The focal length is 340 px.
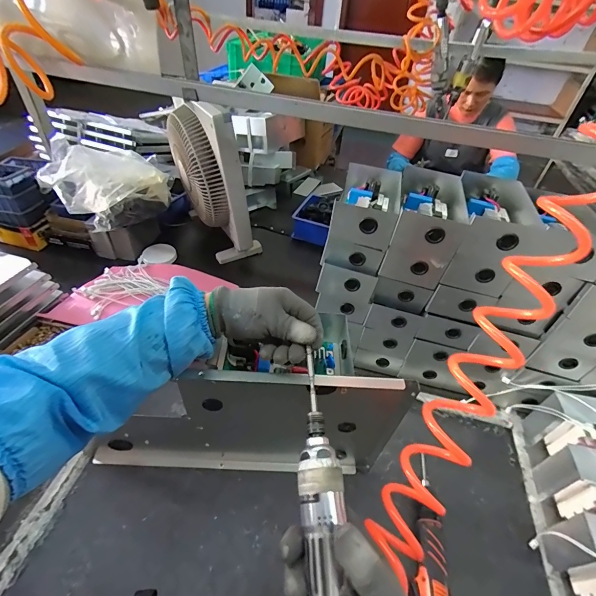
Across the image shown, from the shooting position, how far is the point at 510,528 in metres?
0.59

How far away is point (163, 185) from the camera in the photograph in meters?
0.93

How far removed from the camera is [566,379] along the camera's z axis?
2.194ft

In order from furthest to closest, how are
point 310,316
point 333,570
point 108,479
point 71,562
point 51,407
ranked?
point 108,479, point 71,562, point 310,316, point 51,407, point 333,570

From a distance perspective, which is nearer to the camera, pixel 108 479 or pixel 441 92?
pixel 108 479

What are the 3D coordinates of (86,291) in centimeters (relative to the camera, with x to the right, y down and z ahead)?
(-52.0, -1.6, 83.8)

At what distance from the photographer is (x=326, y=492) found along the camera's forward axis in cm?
29.8

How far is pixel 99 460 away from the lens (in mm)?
621

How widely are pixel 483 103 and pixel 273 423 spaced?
1.59m

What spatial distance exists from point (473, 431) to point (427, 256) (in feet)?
1.36

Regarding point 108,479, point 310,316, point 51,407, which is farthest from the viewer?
point 108,479

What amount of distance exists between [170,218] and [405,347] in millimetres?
864

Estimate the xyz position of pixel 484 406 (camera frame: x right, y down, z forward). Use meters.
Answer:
(0.178, 0.104, 0.325)

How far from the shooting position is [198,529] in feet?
1.84

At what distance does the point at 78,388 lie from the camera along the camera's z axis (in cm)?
32.0

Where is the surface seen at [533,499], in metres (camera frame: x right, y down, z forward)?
(0.436, 0.373, 0.631)

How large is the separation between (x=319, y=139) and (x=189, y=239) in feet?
2.49

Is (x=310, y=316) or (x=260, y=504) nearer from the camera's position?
(x=310, y=316)

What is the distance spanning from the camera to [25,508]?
563 millimetres

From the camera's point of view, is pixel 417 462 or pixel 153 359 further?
pixel 417 462

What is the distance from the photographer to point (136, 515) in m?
0.56

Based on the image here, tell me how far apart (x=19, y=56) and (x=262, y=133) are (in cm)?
86.7

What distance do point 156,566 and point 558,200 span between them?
715 mm
